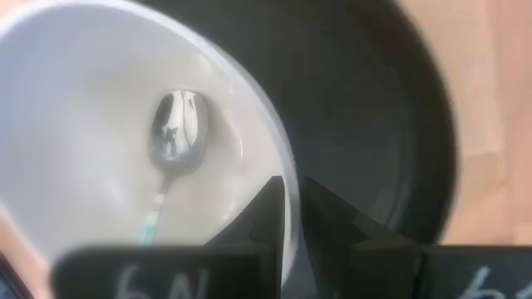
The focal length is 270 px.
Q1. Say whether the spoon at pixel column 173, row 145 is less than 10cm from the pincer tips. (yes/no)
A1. yes

